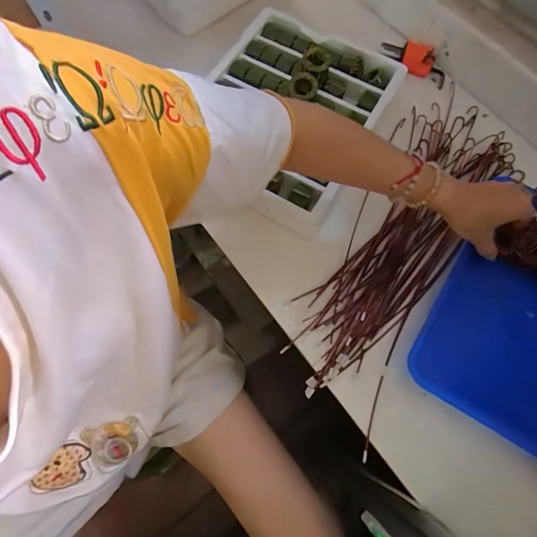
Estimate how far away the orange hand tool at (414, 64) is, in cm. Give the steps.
Opposite edges: (381, 42), (445, 76)
Actual size across the view ~ 12.6 cm
Size in the image = sqrt((445 - 381)**2 + (76 - 42)**2) = 72 px
Focal length ~ 340 px
Depth = focal length * actual size / size in the image = 340 * 12.6 / 72 = 59.5 cm
